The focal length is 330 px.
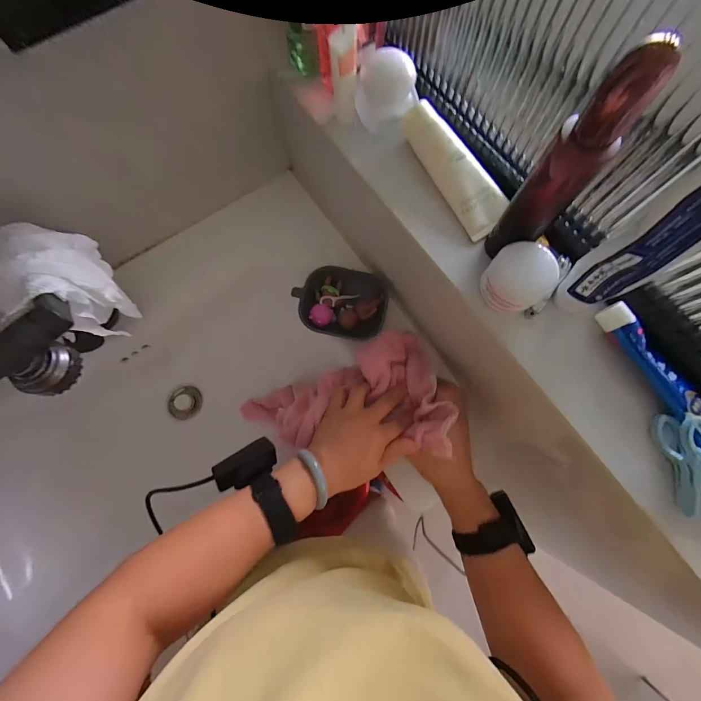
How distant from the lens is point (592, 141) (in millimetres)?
214

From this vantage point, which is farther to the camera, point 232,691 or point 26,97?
point 26,97

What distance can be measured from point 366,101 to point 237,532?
472 millimetres

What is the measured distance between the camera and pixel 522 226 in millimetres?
297

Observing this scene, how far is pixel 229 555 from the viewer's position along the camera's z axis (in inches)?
11.71

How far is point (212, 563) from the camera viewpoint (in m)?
0.288

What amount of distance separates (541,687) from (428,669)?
19.1 centimetres

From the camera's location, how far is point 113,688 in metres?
0.212

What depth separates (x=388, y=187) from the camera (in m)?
0.369

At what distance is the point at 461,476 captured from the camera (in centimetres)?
37.7

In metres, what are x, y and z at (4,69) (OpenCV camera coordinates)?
(-0.335, -0.272, 0.316)

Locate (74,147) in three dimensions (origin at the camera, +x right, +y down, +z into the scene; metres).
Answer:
(-0.338, -0.249, 0.399)

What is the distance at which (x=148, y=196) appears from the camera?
0.489 m

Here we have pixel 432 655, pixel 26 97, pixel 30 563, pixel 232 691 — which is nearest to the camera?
pixel 232 691

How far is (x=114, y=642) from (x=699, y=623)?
1.578ft

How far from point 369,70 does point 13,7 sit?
28.7 centimetres

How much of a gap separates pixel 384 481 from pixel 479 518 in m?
0.624

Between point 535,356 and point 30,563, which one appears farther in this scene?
point 30,563

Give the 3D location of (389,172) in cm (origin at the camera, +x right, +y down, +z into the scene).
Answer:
(4.4, -20.3, 37.1)

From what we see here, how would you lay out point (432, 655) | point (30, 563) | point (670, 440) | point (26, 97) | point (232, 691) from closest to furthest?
1. point (232, 691)
2. point (432, 655)
3. point (670, 440)
4. point (26, 97)
5. point (30, 563)

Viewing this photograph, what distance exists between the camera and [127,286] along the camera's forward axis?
504 millimetres

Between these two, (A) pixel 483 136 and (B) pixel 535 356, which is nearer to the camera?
(B) pixel 535 356

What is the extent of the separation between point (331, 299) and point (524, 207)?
0.262 m
